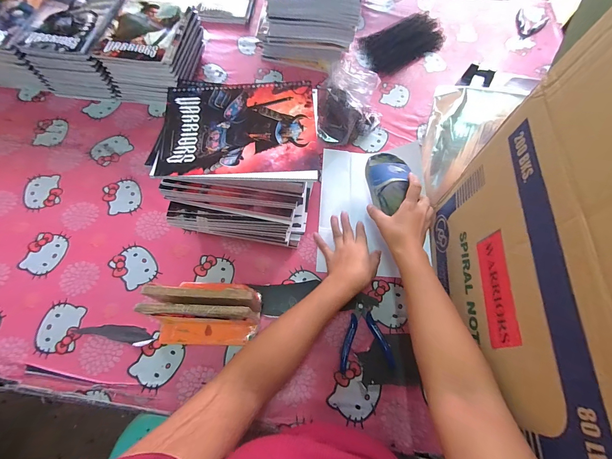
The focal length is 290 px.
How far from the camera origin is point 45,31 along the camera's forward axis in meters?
0.634

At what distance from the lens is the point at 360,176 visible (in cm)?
63.0

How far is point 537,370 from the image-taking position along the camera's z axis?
28.7cm

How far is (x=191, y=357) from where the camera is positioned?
0.482m

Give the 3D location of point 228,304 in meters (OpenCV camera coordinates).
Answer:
(-0.108, 0.104, 0.410)

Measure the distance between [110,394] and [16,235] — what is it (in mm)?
368

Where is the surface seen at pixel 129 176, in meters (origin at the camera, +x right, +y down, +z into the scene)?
(-0.379, -0.114, 0.629)

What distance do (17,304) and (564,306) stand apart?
30.53 inches

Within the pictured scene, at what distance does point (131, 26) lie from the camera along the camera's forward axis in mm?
641

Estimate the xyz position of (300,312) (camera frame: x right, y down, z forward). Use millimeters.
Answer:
(-8, 117, 414)

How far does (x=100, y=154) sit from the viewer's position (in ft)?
2.110

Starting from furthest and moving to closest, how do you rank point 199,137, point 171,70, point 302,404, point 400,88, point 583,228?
1. point 400,88
2. point 171,70
3. point 302,404
4. point 199,137
5. point 583,228

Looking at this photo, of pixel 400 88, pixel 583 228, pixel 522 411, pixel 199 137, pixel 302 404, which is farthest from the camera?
pixel 400 88

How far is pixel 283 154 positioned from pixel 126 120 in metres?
0.528

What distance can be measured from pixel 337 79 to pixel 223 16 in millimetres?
487

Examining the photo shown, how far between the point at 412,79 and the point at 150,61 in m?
0.617

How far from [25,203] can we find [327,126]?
0.638 metres

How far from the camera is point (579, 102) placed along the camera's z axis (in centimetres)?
27.8

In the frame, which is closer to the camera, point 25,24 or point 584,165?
point 584,165

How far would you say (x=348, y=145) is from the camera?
26.11 inches

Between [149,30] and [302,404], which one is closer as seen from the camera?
[302,404]

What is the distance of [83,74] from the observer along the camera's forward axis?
652 millimetres

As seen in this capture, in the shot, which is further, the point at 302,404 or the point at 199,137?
the point at 302,404
